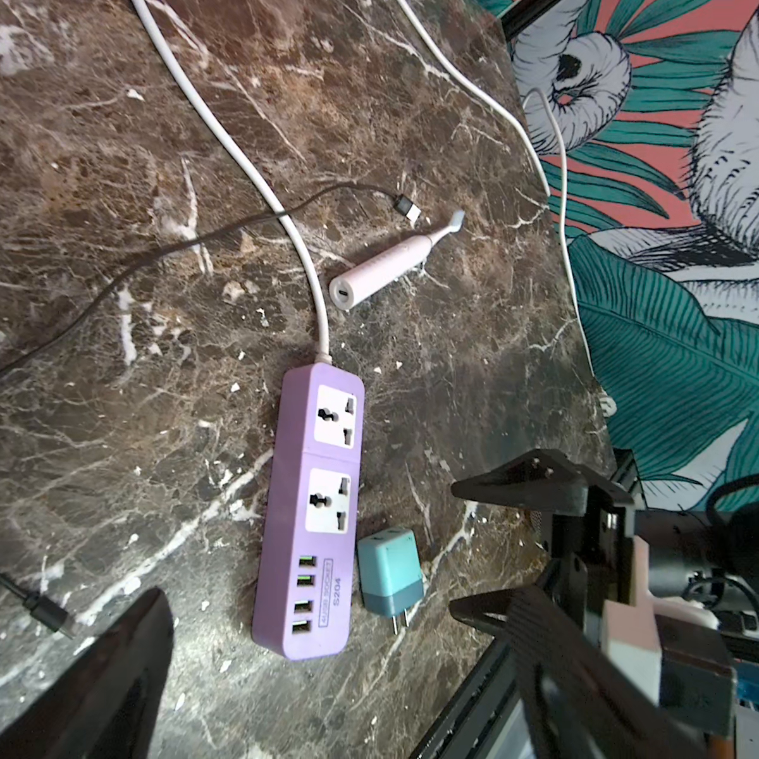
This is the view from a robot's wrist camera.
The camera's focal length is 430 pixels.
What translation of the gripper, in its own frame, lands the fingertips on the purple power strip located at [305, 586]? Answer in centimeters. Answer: left by 1.9, down by 12.3, forward by 9.9
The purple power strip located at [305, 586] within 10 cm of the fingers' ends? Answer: no
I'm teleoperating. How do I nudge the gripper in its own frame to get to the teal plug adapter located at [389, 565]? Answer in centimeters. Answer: right by 3.3, down by 14.9, forward by 13.4
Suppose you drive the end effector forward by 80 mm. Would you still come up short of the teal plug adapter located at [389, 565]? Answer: yes
